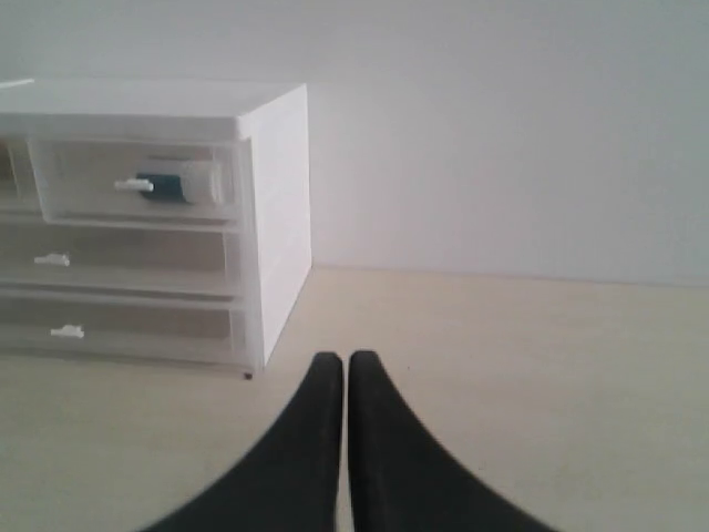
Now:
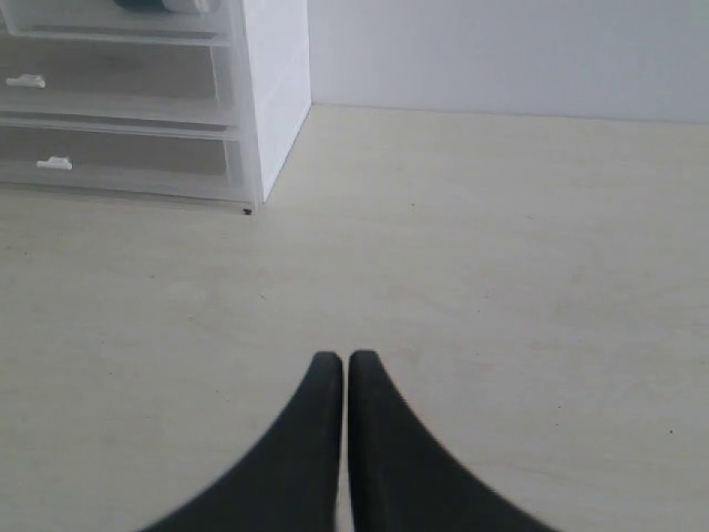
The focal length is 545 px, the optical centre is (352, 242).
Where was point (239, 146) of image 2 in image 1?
[244, 315]
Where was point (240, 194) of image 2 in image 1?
[242, 359]
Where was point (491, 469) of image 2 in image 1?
out of view
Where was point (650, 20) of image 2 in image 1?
[617, 195]
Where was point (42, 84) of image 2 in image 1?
[67, 263]
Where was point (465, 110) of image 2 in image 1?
[455, 270]
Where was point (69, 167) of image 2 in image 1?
[80, 336]
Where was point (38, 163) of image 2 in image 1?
[51, 331]
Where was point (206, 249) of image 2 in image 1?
[206, 419]
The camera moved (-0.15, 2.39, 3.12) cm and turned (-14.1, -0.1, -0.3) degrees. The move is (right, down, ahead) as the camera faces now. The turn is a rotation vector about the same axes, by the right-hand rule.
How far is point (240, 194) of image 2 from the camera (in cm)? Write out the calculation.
Match in image 1: (242, 359)
Lens distortion: small
With the camera's turn undone = (242, 359) rotated by (14.1, 0.1, 0.3) degrees = (245, 223)
Disparity in y = 223 − 194 = 29 px
Pixels from centre = 223 − 242 = -19 px
Depth = (focal length × move down − pixels from centre × move ahead) ÷ disparity = (545 × 2.39 − (-19) × 3.12) ÷ 29 = (1302.55 − (-59.28)) ÷ 29 = 1361.83 ÷ 29 = 47.0 cm
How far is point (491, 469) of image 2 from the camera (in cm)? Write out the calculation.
Match in image 1: out of view, so can't triangulate
Depth ≈ 28.5 cm
